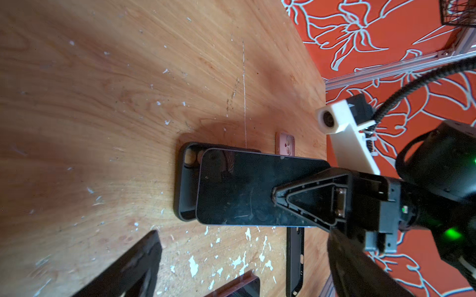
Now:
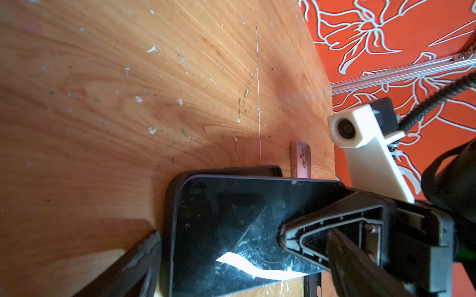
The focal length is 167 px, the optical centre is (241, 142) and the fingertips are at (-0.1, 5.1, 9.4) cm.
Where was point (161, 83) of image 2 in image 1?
[171, 92]
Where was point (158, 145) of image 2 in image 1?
[170, 131]
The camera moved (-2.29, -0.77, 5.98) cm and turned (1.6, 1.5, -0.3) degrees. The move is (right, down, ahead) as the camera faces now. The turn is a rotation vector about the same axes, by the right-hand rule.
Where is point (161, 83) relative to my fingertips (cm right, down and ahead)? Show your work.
Same point in image 1: (171, 92)
Lens distortion: small
Corrected for the turn = (171, 92) rotated by (-1.6, -1.5, 0.3) degrees = (167, 96)
Parallax in y = 96 - 83 = 13 px
Pixels from centre = 96 - 142 = -46 px
Depth = (focal length * move down - pixels from centre * move ahead) / parallax = (167 * (-0.77) - (-46) * 5.98) / 13 = (-128.59 - (-275.08)) / 13 = 146.49 / 13 = 11.3 cm
Right of the camera ~ -5.4 cm
Down from the camera ~ -3.7 cm
From the fingertips = (right, down, depth) - fingertips = (-5.4, -3.7, 11.3) - (-0.1, 5.1, 9.4) = (-5.3, -8.8, 1.9) cm
If I closed now, would that point be between the fingertips? no
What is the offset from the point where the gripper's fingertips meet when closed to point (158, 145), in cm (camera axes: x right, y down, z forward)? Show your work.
Same point in image 1: (170, 131)
Lens distortion: small, but non-square pixels can throw off triangulation
Depth ~ 10.3 cm
Right of the camera = (x - centre x) * depth / focal length = (158 - 241) * 10.3 / 167 = -5.1 cm
Down from the camera = (y - centre y) * depth / focal length = (145 - 142) * 10.3 / 167 = 0.2 cm
From the fingertips = (right, down, depth) - fingertips = (-5.1, 0.2, 10.3) - (-0.1, 5.1, 9.4) = (-5.0, -4.9, 0.9) cm
If I closed now, would that point be between the fingertips? no
